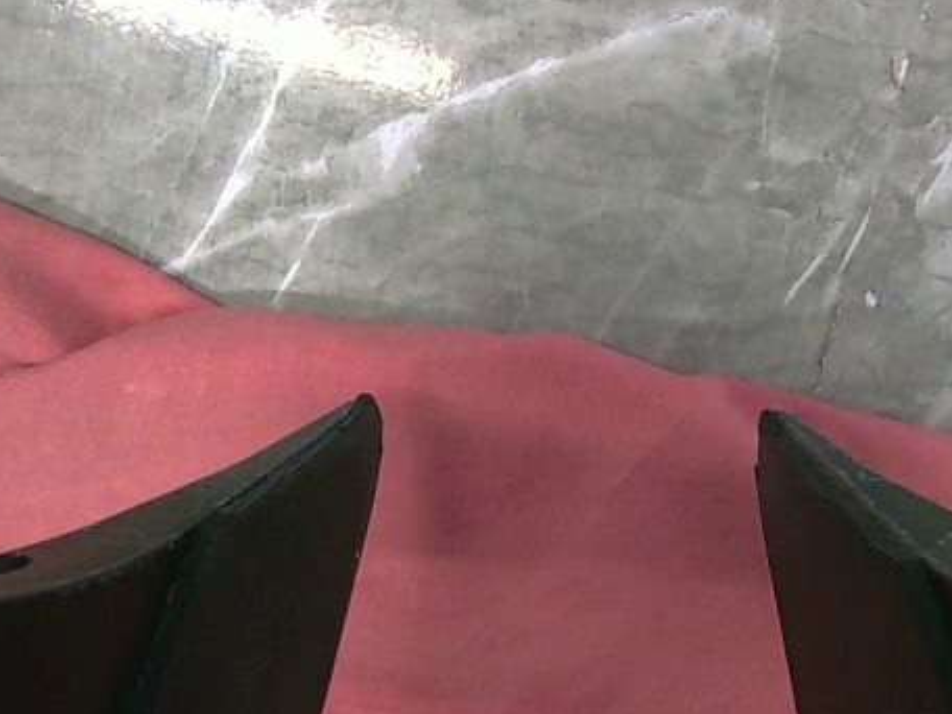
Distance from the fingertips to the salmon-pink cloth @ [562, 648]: 7.6cm.
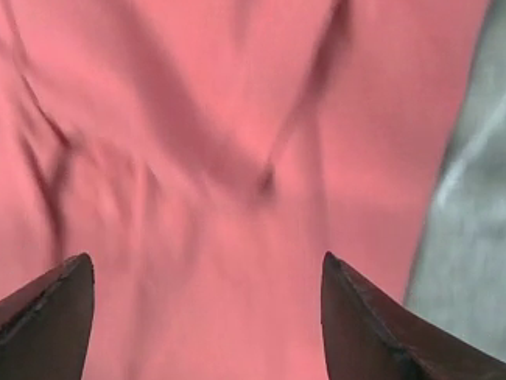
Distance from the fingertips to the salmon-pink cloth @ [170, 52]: 10.9cm.
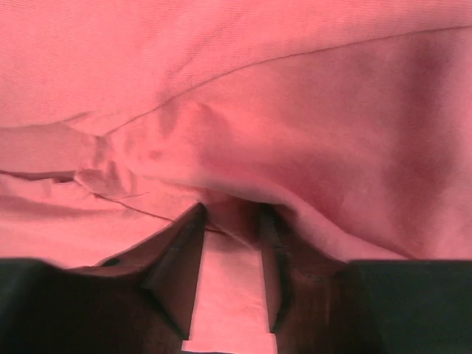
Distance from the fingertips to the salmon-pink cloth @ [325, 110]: 6.7cm.
